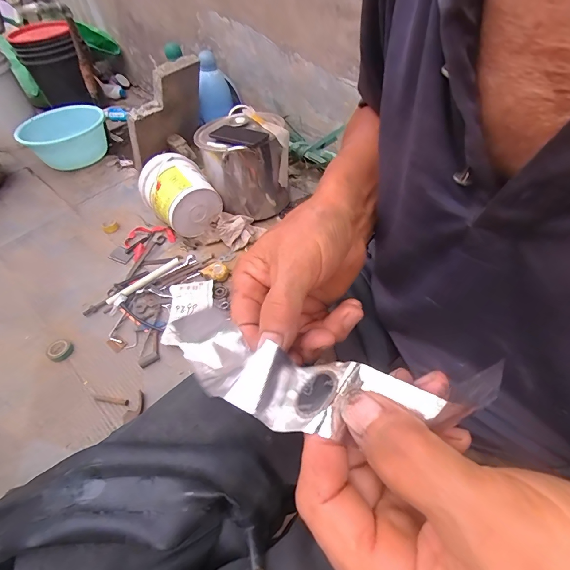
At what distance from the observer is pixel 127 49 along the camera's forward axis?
173.0 cm

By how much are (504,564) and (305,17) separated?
1265 mm

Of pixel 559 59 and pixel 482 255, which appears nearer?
pixel 559 59

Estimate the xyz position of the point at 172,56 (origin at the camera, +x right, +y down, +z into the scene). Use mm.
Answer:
(-468, -950, 1403)

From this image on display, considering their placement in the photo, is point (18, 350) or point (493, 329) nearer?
point (493, 329)

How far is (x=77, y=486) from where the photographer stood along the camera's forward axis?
0.632 ft

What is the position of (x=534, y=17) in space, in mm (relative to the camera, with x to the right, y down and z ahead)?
(92, -99, 125)

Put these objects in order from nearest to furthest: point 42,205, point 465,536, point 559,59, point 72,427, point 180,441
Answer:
point 465,536 < point 559,59 < point 180,441 < point 72,427 < point 42,205

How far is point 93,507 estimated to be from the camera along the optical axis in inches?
7.16

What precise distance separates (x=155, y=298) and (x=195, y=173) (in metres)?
0.410

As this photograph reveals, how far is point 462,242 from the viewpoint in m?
0.187

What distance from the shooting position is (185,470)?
0.640ft

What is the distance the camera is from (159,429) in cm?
22.6

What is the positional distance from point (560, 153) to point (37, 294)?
114.2cm

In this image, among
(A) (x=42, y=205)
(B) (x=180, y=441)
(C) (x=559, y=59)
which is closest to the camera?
(C) (x=559, y=59)

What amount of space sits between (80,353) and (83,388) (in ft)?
0.348

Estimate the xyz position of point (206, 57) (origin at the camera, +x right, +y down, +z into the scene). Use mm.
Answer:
(-287, -835, 1242)

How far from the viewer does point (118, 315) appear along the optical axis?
0.902 meters

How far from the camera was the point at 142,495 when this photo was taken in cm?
18.4

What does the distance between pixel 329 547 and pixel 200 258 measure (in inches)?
38.21

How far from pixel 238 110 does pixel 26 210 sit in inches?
32.51

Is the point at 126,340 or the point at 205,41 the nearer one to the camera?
the point at 126,340

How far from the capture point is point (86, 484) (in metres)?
0.192
